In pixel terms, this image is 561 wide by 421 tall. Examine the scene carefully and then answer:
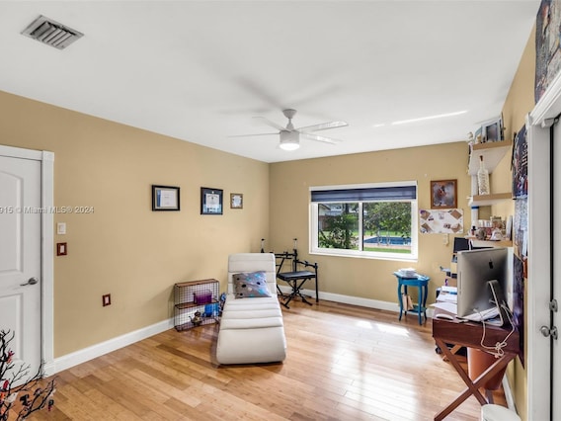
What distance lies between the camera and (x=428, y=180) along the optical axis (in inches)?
163

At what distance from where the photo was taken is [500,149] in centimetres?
209

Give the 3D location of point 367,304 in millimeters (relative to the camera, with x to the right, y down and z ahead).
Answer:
(1358, 1464, 4540)

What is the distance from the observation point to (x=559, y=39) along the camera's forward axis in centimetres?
115

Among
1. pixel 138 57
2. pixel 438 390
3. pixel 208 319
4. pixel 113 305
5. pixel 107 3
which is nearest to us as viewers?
pixel 107 3

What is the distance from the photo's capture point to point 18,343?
2518mm

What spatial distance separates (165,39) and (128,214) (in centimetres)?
220

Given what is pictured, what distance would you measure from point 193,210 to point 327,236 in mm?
2345

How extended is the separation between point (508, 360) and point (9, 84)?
13.3ft

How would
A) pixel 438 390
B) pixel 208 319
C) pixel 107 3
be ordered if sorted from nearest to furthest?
pixel 107 3 → pixel 438 390 → pixel 208 319

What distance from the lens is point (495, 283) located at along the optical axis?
6.34 feet

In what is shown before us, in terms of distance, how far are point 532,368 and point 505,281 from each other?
29.5 inches

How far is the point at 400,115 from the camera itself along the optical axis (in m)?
2.91

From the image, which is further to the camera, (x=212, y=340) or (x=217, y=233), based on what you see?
(x=217, y=233)

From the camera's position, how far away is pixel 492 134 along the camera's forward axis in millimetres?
2221

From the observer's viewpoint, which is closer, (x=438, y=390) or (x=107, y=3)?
(x=107, y=3)

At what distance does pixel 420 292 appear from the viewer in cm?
376

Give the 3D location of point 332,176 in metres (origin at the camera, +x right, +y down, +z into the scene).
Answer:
(0.87, -0.57, 4.91)

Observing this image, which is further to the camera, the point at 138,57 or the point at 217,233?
the point at 217,233

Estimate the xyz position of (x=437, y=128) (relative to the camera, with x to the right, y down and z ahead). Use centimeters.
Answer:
(180, -94, 336)

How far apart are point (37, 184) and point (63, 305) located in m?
1.14

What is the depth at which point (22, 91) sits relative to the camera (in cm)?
245

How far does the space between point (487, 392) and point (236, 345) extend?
2.11m
